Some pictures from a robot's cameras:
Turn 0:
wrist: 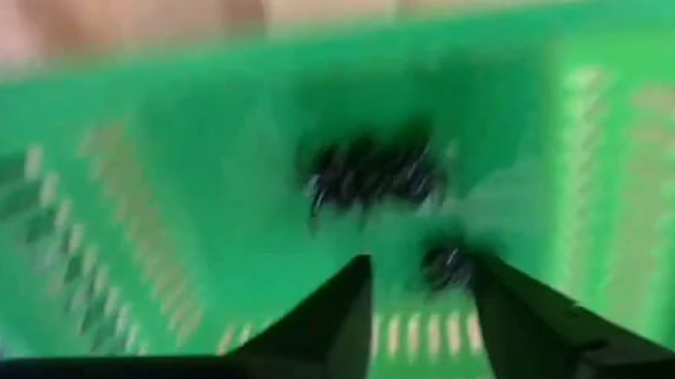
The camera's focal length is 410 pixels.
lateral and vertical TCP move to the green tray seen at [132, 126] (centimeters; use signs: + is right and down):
(-8.9, -3.4)
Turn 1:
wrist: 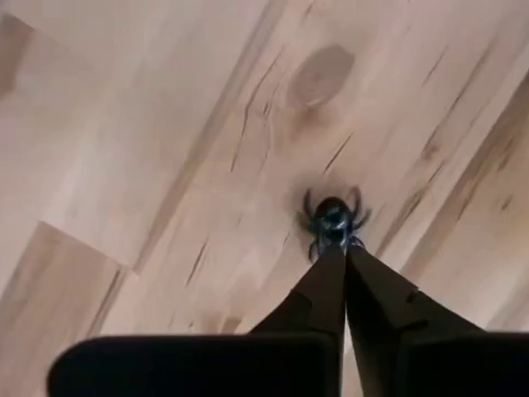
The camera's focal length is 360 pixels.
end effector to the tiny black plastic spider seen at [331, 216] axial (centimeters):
2.8
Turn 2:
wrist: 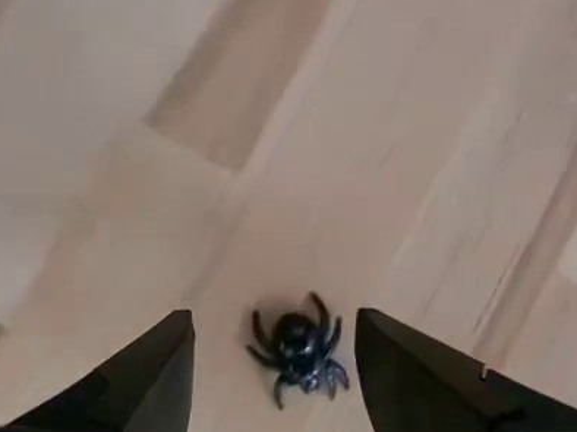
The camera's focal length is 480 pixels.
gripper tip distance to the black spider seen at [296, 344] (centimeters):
2.8
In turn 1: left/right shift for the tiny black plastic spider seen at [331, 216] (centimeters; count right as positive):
-0.4
